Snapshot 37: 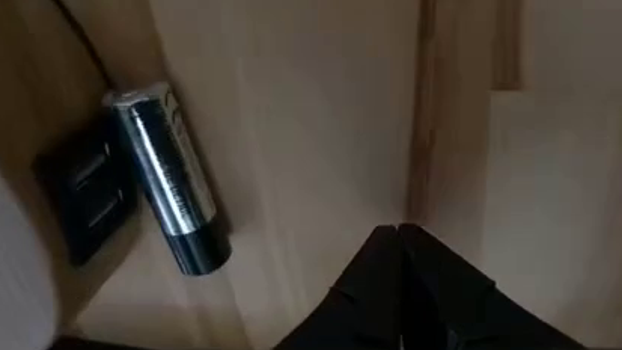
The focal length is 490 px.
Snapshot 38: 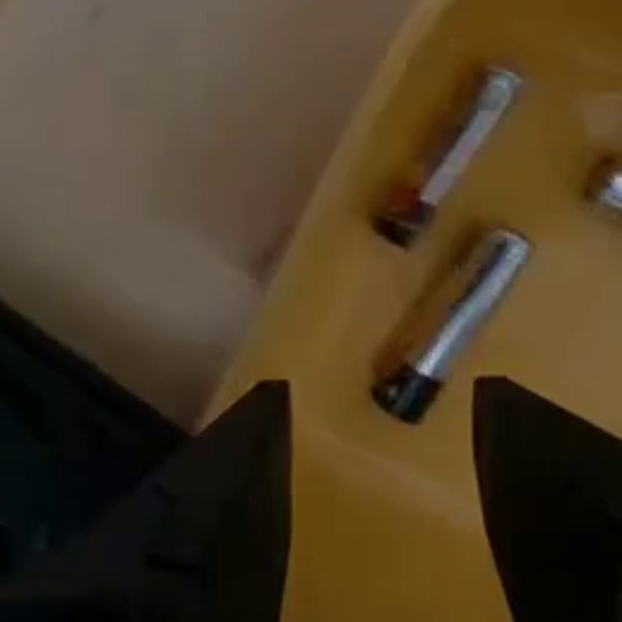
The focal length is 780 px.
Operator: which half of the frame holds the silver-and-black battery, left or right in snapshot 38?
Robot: right
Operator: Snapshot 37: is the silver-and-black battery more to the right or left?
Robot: left
